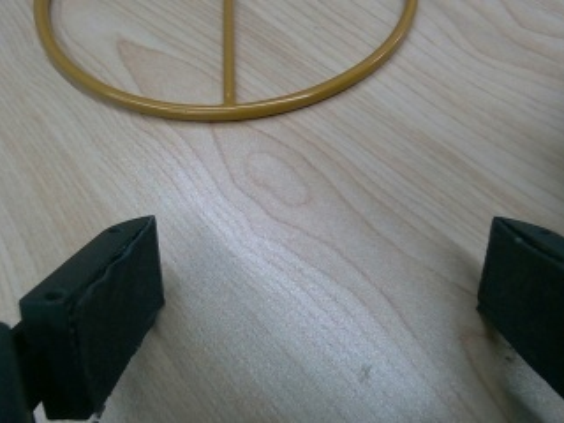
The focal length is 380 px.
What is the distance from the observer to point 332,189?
0.115 meters

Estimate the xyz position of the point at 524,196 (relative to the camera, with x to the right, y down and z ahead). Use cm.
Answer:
(7.2, -0.4, 11.3)

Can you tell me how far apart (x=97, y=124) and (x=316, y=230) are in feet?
0.271

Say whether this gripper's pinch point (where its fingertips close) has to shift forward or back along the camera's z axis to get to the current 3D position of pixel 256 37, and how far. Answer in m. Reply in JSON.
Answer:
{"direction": "forward", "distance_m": 0.036}

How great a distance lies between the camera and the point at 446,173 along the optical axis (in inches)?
4.62

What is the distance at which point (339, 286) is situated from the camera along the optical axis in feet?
0.332

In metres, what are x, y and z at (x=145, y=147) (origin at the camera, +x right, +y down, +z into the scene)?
(-0.044, -0.021, 0.124)

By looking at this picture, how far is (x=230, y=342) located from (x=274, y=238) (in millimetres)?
30

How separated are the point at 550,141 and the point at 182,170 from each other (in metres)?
0.119

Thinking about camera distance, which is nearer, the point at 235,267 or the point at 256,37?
the point at 235,267

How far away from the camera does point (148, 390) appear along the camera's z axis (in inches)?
3.56

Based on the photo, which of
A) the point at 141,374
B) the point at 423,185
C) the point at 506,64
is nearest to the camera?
the point at 141,374

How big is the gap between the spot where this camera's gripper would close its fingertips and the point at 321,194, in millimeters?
12

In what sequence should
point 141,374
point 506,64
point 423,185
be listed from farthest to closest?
point 506,64 > point 423,185 > point 141,374

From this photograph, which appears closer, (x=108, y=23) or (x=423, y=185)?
(x=423, y=185)

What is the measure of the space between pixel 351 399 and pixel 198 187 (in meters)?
0.071

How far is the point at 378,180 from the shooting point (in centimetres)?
11.6

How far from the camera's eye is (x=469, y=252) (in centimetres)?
10.5

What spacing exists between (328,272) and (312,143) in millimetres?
43

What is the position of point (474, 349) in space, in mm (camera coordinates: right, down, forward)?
(47, 34, 93)

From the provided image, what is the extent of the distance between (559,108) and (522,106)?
0.041 feet

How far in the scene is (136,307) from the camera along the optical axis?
0.075m

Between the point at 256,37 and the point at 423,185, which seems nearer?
the point at 423,185

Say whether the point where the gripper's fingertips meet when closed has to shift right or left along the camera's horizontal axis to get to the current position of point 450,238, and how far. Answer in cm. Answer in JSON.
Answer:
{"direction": "right", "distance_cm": 3.7}

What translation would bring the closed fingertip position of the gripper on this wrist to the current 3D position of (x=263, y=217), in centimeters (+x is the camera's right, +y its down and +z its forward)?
(-1.6, -0.5, -0.1)

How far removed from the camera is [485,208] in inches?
4.37

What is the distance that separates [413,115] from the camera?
128 mm
